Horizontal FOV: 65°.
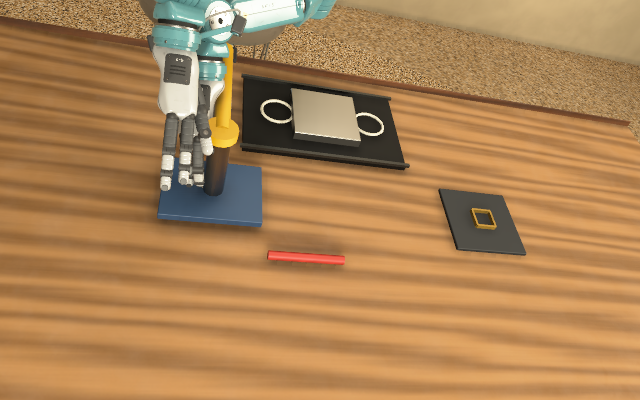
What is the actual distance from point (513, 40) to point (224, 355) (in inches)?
134.80

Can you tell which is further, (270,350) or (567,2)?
(567,2)

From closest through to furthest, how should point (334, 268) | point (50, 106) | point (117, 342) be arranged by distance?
point (117, 342), point (334, 268), point (50, 106)

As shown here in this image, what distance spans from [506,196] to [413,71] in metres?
1.96

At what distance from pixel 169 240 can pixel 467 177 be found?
64.1 cm

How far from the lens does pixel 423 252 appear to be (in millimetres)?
924

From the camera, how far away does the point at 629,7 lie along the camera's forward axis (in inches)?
133.19

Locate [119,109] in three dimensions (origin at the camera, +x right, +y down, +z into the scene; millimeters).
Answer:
(-382, -172, 960)

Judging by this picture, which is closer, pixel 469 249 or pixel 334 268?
pixel 334 268

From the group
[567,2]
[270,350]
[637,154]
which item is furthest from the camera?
[567,2]

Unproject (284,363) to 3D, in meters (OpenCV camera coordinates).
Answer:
(-0.051, 0.234, 0.722)

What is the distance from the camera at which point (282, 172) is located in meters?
0.96

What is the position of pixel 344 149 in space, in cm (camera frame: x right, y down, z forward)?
(5.0, -10.3, 103.3)

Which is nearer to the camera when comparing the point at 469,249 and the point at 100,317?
the point at 100,317

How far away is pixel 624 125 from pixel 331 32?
6.195 feet

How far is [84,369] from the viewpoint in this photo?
64.9 cm

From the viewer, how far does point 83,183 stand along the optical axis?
2.728ft

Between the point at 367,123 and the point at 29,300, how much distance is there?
2.365 feet

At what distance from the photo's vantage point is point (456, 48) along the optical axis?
321.3 centimetres

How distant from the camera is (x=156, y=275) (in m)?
0.76

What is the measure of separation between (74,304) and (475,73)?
9.348 feet

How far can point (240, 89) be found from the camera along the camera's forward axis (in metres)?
1.09

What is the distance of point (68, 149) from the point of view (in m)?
0.87
